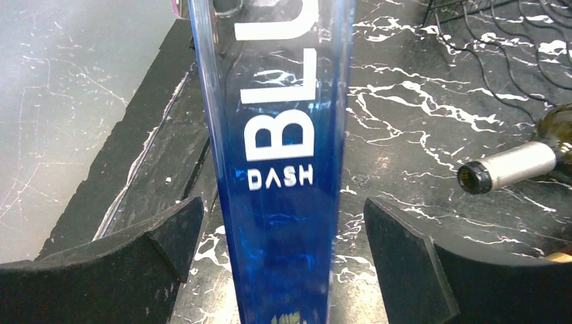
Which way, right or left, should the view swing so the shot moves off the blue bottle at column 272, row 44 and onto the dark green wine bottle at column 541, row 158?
right

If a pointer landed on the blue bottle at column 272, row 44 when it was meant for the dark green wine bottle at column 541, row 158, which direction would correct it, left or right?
right

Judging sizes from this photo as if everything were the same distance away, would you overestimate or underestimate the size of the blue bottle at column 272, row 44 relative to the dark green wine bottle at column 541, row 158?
overestimate

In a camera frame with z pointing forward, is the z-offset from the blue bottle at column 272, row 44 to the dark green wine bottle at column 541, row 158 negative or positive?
positive

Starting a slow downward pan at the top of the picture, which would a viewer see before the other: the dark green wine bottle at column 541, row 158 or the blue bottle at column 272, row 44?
the blue bottle

